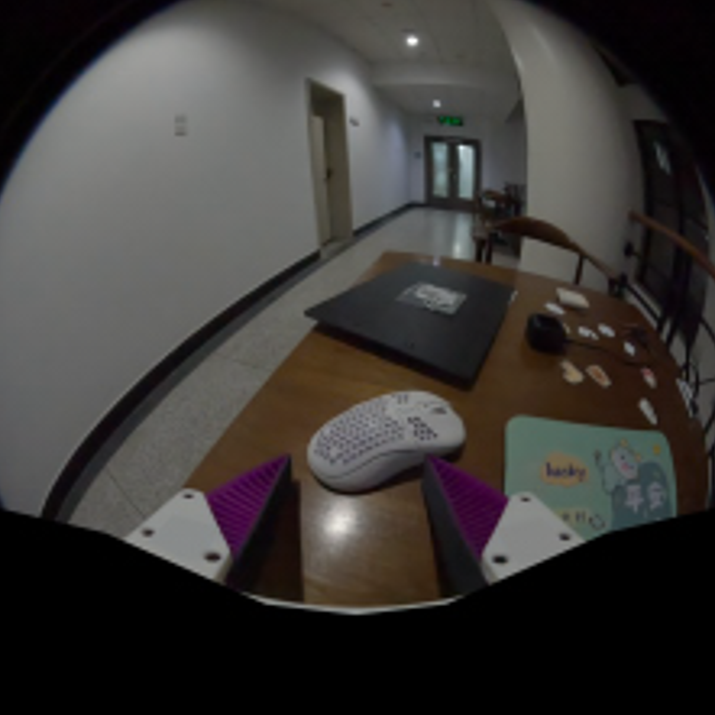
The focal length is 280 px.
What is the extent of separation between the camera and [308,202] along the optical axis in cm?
252.5

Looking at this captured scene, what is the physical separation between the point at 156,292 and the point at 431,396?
5.515 feet

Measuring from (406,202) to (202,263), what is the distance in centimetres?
578.0

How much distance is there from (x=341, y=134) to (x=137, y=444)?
3.682m

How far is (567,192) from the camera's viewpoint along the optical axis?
0.972 meters

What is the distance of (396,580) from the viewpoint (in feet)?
0.434

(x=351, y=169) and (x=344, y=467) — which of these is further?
(x=351, y=169)

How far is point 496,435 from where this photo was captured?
0.721 ft

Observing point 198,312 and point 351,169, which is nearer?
point 198,312

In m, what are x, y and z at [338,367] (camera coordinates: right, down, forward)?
(-0.021, 0.010, 0.305)

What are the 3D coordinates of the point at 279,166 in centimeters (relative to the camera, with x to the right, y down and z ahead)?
(-65.9, -162.5, 193.9)

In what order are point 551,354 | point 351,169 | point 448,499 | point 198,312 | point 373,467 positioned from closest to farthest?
point 448,499, point 373,467, point 551,354, point 198,312, point 351,169

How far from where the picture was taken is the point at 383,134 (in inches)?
148.64

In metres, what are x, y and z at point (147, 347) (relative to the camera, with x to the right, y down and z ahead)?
(-1.236, -0.058, 1.324)

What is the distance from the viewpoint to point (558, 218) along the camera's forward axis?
113.0 cm

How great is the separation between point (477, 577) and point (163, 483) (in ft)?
4.367

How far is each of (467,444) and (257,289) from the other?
7.448 ft

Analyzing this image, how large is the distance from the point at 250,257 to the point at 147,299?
3.147ft

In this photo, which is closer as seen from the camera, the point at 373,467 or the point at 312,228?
the point at 373,467

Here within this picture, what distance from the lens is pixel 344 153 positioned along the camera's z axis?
282.8 cm

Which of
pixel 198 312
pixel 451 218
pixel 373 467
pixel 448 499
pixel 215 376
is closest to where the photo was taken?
pixel 448 499

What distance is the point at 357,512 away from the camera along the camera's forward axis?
0.175 meters

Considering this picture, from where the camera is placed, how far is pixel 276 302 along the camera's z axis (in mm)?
2241
